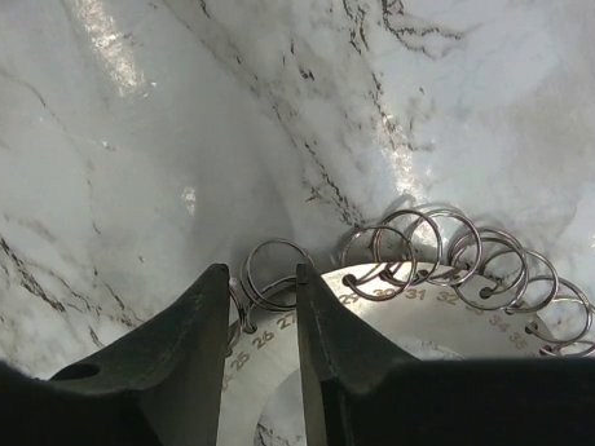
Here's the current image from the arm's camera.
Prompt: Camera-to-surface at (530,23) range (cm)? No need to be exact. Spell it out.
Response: fourteen centimetres

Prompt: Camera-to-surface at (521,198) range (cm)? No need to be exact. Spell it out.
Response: sixteen centimetres

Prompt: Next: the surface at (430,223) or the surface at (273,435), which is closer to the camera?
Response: the surface at (430,223)

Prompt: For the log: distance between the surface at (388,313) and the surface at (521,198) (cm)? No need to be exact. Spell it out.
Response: five centimetres

